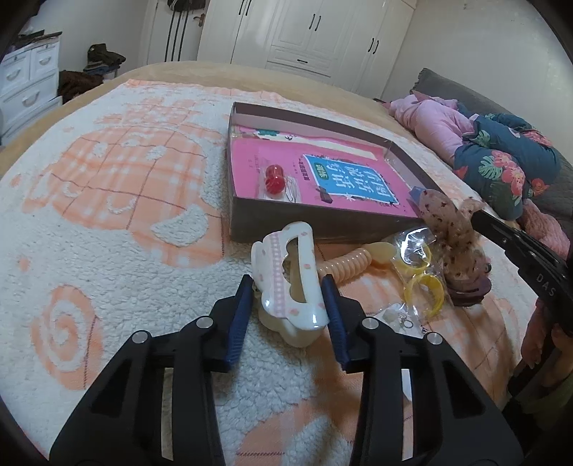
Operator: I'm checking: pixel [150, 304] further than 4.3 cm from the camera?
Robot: Yes.
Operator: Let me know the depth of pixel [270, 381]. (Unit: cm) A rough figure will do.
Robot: Looks like 9 cm.
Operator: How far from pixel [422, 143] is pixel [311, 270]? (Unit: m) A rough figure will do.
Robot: roughly 1.02 m
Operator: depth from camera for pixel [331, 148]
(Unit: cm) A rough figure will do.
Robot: Depth: 33 cm.
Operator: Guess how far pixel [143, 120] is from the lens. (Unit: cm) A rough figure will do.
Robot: Pixel [143, 120] sits about 25 cm away.
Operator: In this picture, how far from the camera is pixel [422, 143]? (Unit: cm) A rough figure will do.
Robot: Somewhere near 82 cm.
